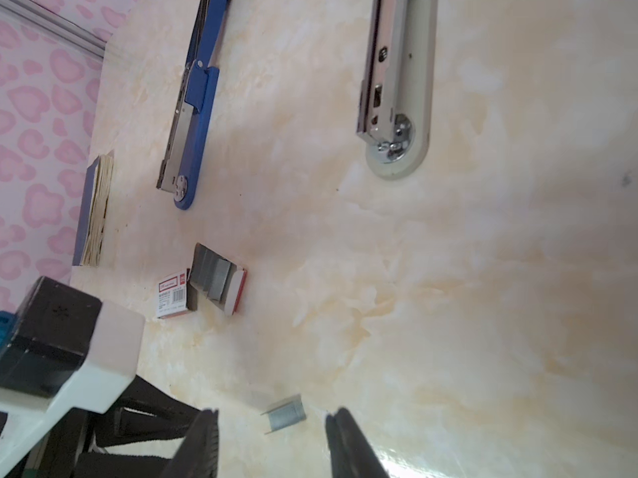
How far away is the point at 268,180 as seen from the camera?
284 millimetres

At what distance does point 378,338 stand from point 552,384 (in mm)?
79

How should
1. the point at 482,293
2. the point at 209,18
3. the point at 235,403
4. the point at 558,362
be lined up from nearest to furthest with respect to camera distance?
the point at 558,362 → the point at 482,293 → the point at 235,403 → the point at 209,18

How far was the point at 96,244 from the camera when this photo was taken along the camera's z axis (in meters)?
0.526

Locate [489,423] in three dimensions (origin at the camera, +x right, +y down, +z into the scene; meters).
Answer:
(0.076, 0.079, 0.166)

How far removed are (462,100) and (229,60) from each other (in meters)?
0.260

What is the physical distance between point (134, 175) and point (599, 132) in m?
0.516

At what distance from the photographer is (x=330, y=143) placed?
0.248m

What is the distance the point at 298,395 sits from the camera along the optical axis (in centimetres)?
23.2

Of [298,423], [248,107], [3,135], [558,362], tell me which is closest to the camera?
[558,362]

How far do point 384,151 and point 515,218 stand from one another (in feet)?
0.252

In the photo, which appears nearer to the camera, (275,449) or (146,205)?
(275,449)

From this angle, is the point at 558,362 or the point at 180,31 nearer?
the point at 558,362

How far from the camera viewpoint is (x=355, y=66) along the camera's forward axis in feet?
0.800

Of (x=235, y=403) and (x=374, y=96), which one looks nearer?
(x=374, y=96)

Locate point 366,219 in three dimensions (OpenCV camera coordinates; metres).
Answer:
(0.028, -0.012, 0.221)

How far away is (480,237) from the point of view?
0.180 metres

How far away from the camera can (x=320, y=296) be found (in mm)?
233

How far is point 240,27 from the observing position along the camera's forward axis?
346mm

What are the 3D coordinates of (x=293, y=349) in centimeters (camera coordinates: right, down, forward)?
(-2.0, 7.5, 24.1)

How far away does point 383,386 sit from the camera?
19.8 centimetres

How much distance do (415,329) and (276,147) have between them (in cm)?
17.5

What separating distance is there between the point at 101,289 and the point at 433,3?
551 millimetres
